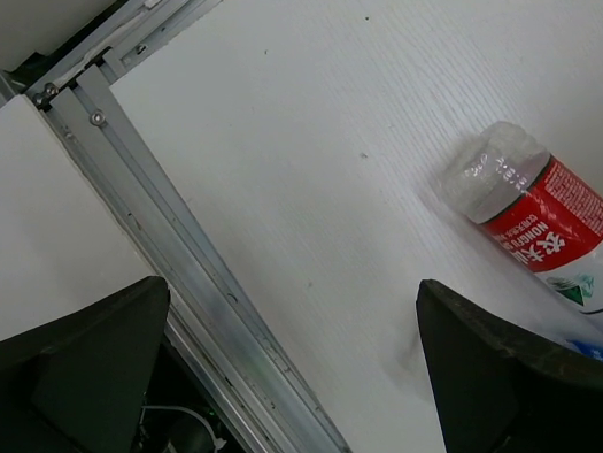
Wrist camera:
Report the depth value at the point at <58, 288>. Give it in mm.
around 353 millimeters

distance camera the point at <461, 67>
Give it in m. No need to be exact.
around 0.32 meters

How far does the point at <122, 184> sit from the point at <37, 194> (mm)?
around 64 millimeters

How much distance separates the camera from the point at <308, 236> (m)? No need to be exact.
around 0.34 meters

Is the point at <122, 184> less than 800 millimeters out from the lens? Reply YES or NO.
YES

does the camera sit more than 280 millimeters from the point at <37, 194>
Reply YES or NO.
YES

